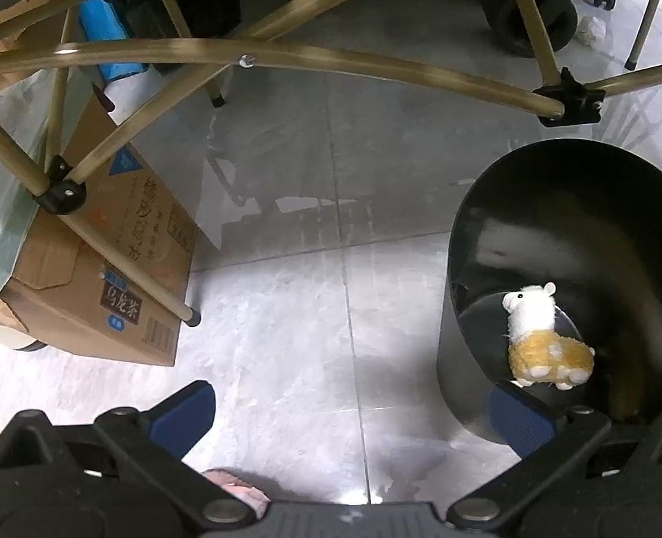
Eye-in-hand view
- Which has the lower depth value, the spot at pixel (6, 384) or the spot at pixel (50, 170)?
- the spot at pixel (50, 170)
- the depth at the spot at pixel (402, 240) (centimeters)?
- approx. 56.6 centimeters
- How far away does the spot at pixel (552, 454) sit from the point where this was shot (centimeters)?
- approx. 7.1 centimeters
- Can you tell how far the spot at pixel (13, 311) is from the camera (centimeters)?
- approx. 29.2 centimeters
- Distance, the spot at pixel (50, 170) to the spot at pixel (552, 454) (centimeters)?
- approx. 37.3 centimeters
- How far is the spot at pixel (13, 311) from the spot at pixel (6, 384) (centimeters)?
- approx. 45.9 centimeters
- Need depth of the spot at pixel (201, 496) from the camera. Report lengths in centimeters.
- approx. 6.3 centimeters
- The spot at pixel (80, 38): more than 30 centimeters from the lens or not? True or false?
- true
